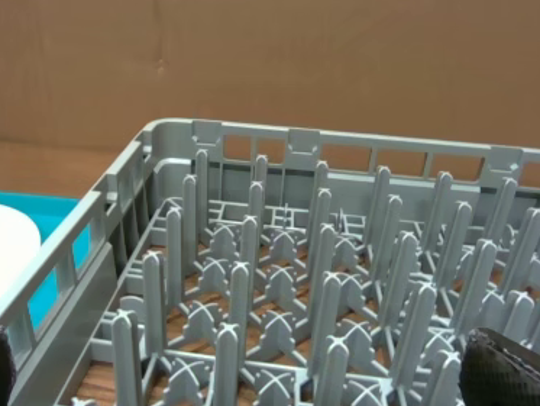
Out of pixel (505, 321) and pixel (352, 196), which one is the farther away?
pixel (352, 196)

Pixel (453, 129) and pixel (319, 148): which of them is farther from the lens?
pixel (453, 129)

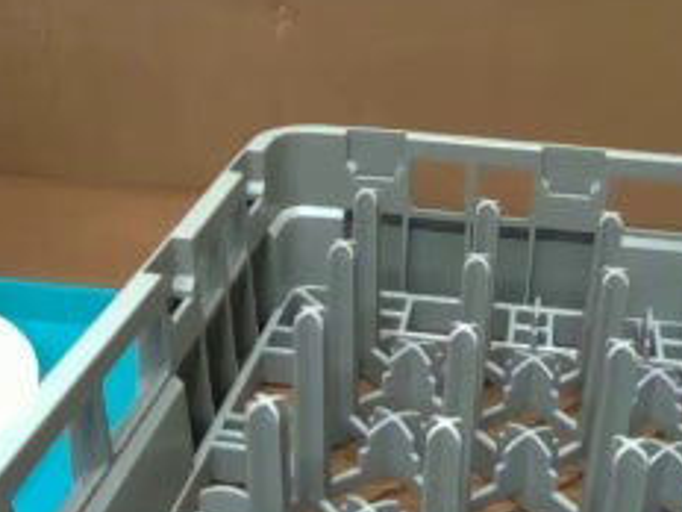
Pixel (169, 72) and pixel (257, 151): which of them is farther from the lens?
pixel (169, 72)

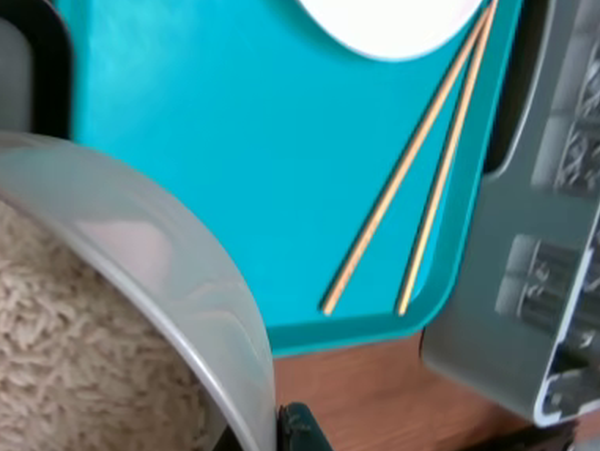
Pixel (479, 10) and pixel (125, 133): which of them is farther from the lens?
pixel (479, 10)

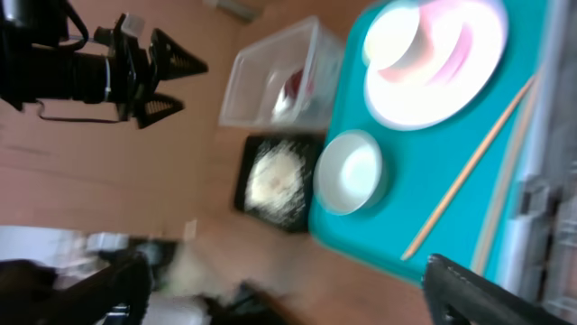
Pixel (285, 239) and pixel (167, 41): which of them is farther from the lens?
pixel (285, 239)

